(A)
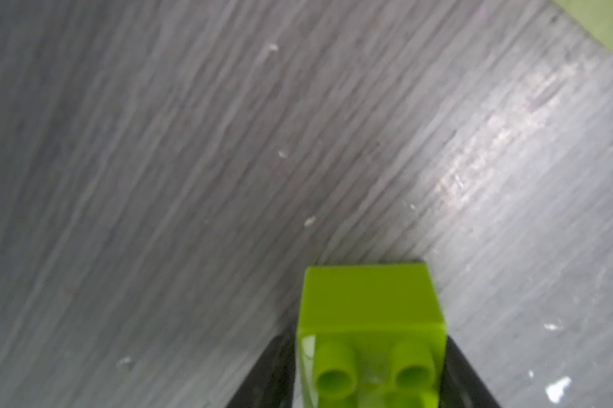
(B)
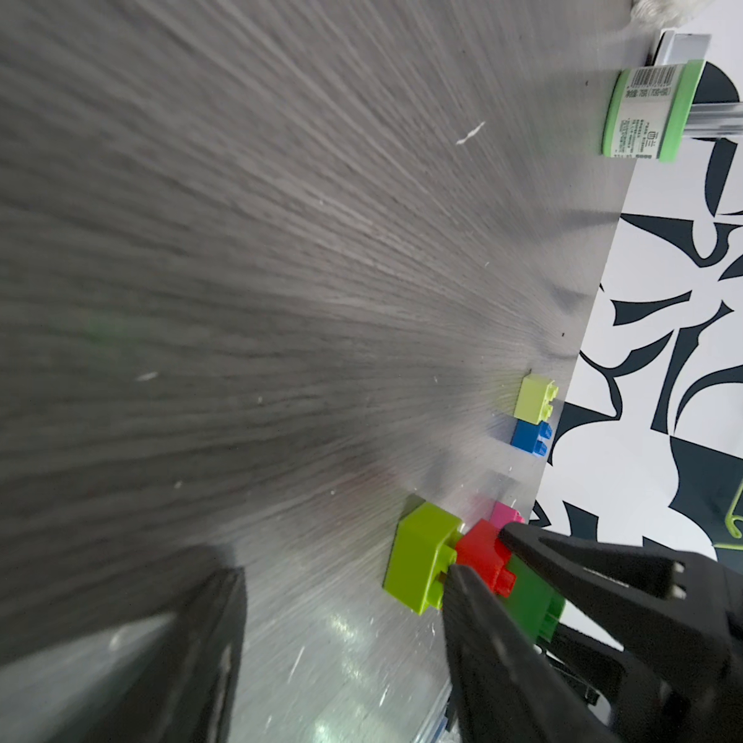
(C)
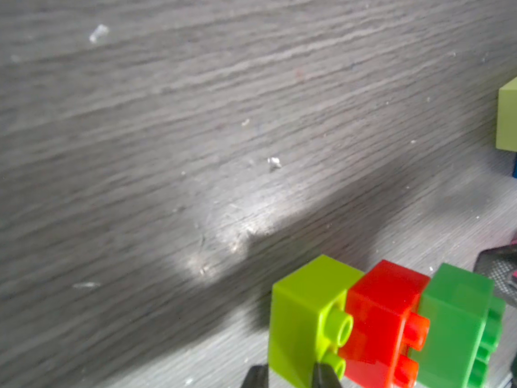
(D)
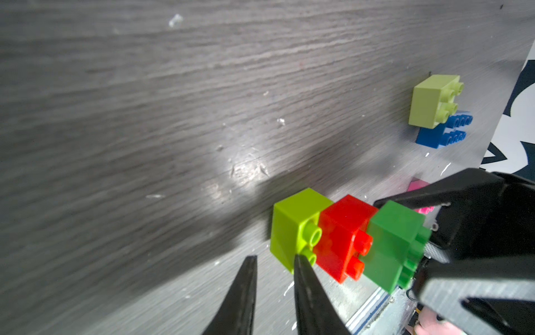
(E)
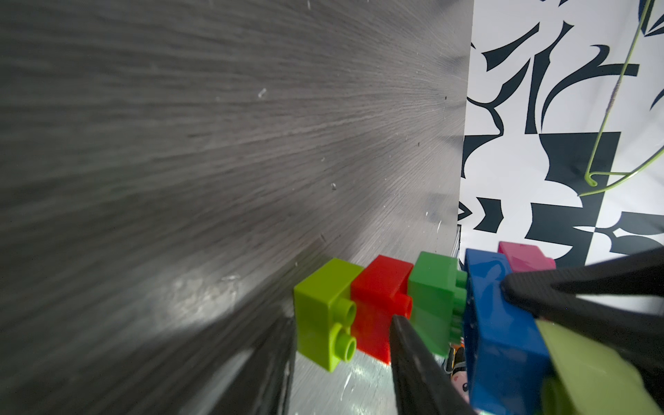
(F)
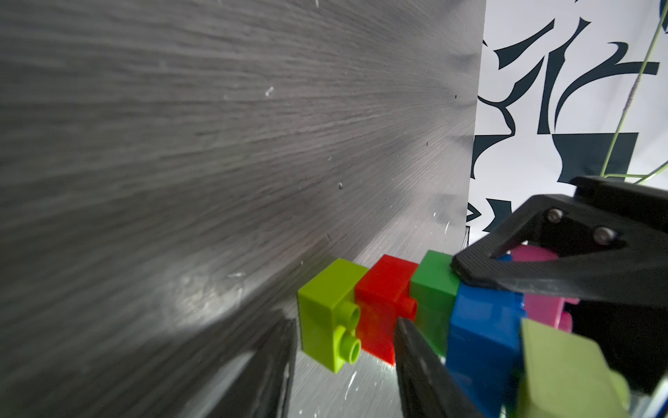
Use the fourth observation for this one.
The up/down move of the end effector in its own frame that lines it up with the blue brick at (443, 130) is 35 millimeters up.
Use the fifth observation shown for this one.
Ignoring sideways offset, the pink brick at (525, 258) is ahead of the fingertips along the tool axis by 26 millimeters.
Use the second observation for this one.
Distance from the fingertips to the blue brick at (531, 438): 308 millimeters.
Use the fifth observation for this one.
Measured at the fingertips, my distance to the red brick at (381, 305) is 21 millimeters.
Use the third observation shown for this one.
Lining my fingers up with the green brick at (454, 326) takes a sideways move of 53 millimeters right.
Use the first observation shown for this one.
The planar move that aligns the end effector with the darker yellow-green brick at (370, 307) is 3 millimeters right and 27 millimeters up.
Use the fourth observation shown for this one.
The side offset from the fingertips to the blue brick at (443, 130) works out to 155 millimeters right.
